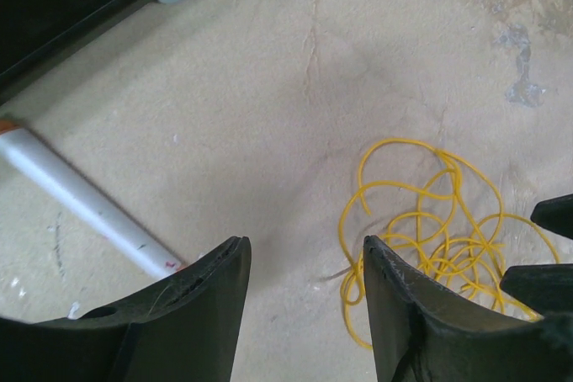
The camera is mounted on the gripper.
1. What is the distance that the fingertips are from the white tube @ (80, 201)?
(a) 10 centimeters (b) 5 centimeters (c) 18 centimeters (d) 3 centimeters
a
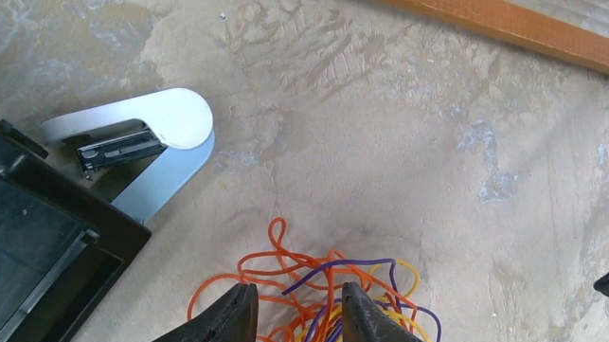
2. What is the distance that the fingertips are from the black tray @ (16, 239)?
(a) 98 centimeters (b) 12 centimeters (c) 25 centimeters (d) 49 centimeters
b
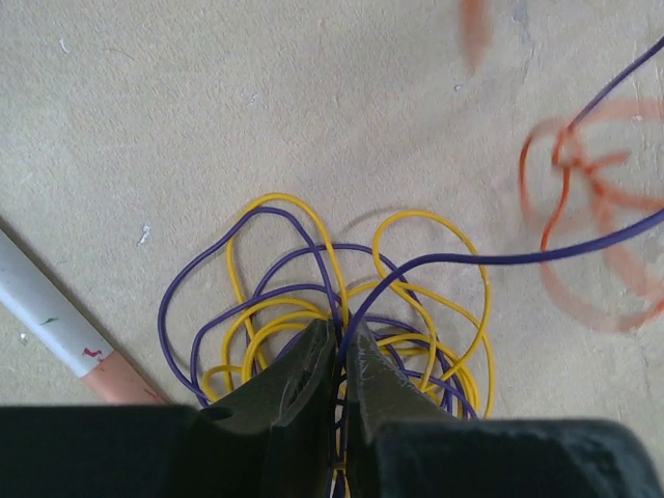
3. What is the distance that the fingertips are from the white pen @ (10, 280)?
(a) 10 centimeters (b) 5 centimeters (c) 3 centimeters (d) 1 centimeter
a
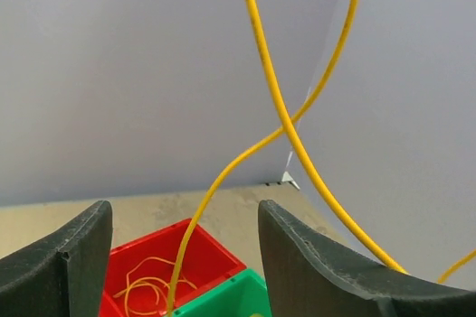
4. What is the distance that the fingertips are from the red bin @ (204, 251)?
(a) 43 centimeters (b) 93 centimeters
a
